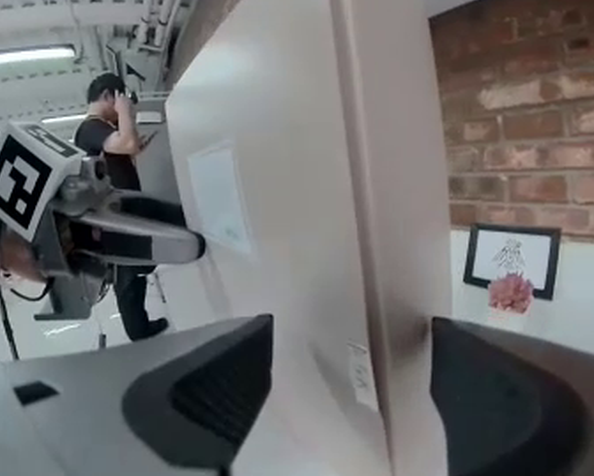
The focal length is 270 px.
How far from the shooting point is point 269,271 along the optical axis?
0.383 feet

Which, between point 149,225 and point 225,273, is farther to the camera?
point 149,225

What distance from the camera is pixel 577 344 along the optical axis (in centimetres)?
20.7

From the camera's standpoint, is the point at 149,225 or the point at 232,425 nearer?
the point at 232,425

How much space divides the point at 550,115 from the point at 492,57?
157 mm

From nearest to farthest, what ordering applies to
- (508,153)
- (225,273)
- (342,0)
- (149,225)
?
(342,0)
(225,273)
(149,225)
(508,153)

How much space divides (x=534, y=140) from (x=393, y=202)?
1.570 feet

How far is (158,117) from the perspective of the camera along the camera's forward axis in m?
2.103

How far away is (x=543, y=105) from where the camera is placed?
29.3cm

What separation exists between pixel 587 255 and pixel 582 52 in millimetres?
331

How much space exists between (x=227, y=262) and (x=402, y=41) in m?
0.130

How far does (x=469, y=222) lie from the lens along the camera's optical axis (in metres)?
0.488

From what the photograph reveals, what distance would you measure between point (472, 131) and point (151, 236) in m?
0.542

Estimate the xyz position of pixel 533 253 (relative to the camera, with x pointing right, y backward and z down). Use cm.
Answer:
(35.6, -31.8, 4.1)

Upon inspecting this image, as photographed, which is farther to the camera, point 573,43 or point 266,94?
point 573,43

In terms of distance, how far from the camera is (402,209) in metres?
0.077

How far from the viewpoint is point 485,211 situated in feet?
1.480

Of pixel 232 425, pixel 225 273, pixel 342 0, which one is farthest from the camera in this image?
pixel 225 273

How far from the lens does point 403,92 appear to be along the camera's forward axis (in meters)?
0.070

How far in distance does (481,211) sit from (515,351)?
1.707 ft

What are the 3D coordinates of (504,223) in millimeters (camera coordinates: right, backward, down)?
(398, -423, -13)

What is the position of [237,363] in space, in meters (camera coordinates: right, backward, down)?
(-0.019, -0.082, 0.039)

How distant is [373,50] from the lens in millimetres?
61
